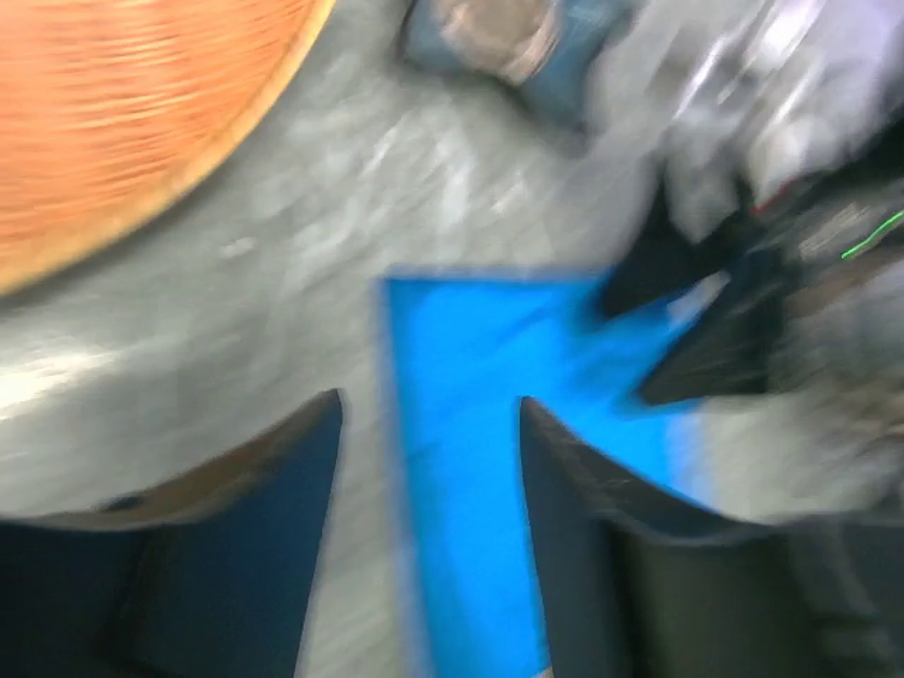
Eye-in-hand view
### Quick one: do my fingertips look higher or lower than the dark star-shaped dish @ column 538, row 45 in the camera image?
Lower.

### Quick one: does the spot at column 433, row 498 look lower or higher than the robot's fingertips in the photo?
Lower.

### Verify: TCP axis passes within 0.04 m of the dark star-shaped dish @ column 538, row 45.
No.

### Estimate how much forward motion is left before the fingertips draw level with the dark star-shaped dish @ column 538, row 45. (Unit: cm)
Roughly 28.4 cm.

